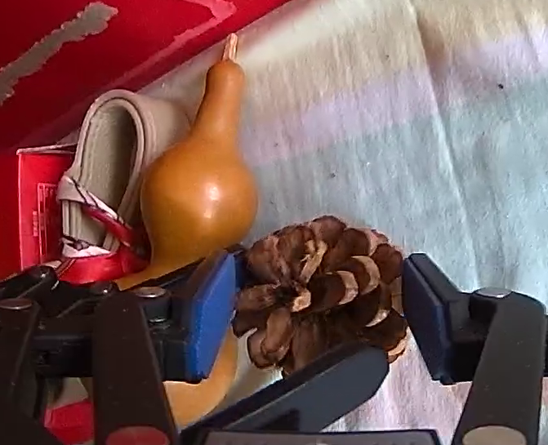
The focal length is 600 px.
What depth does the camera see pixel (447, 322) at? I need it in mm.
97 mm

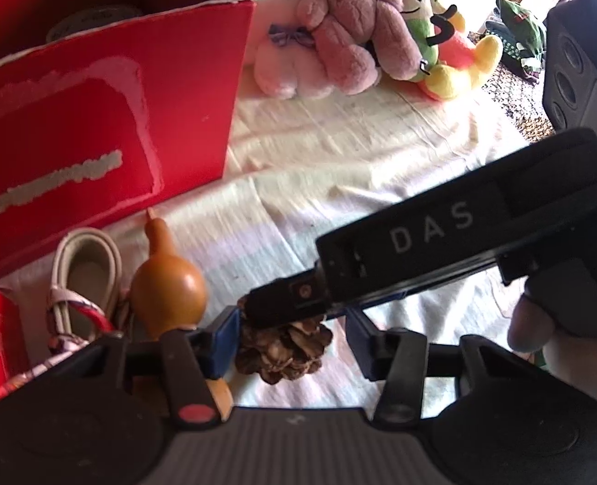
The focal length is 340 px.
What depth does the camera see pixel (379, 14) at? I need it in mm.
238 mm

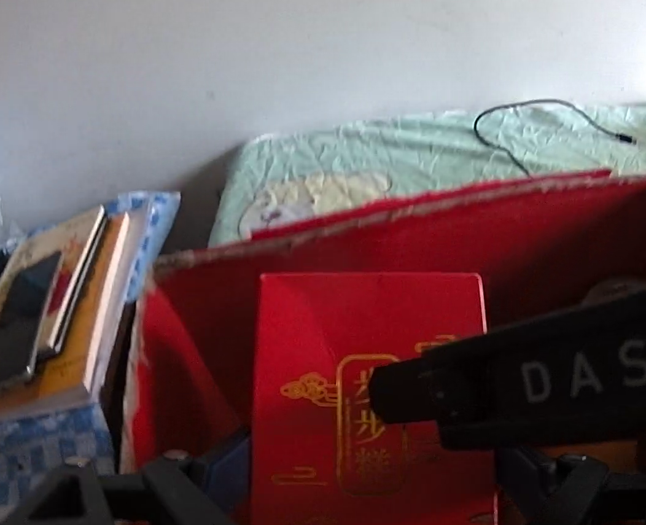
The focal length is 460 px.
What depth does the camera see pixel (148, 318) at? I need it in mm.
175 mm

